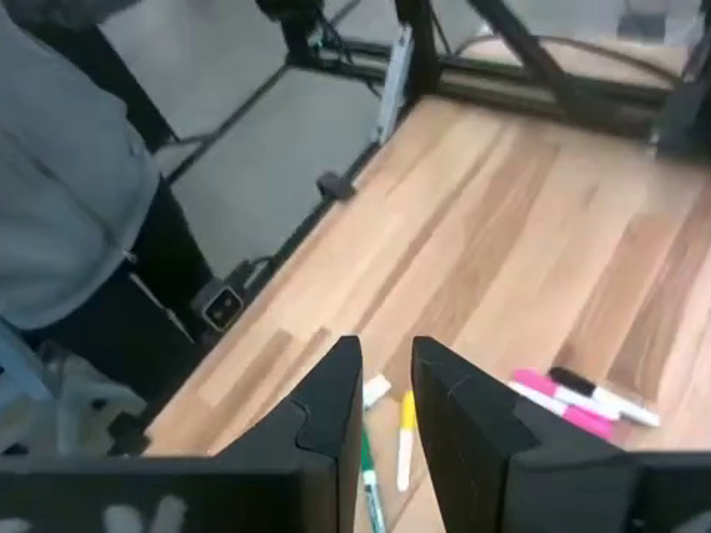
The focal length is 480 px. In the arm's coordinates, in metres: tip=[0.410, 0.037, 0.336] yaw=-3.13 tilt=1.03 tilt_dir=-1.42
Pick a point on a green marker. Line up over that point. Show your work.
Green marker: at (375, 495)
Where the gripper would land: below the picture
Gap right in the picture ~ -0.059 m
Gap up in the picture ~ 0.044 m
Picture right, in the arm's axes = (cos(yaw), sin(yaw)) = (cos(-3.13), sin(-3.13)) = (-1.000, -0.012)
Picture up, in the arm's axes = (-sin(yaw), cos(yaw)) = (0.012, -1.000)
Move = gap right * picture right + gap up * picture up = -0.059 * (-1.000, -0.012) + 0.044 * (0.012, -1.000) = (0.060, -0.043) m
Goal = tip + move = (0.410, 0.037) + (0.060, -0.043) = (0.470, -0.006) m
Length of the move = sqrt(0.060**2 + (-0.043)**2) = 0.074 m
Lined up before moving (within 0.02 m)? 0.074 >= 0.02, so no
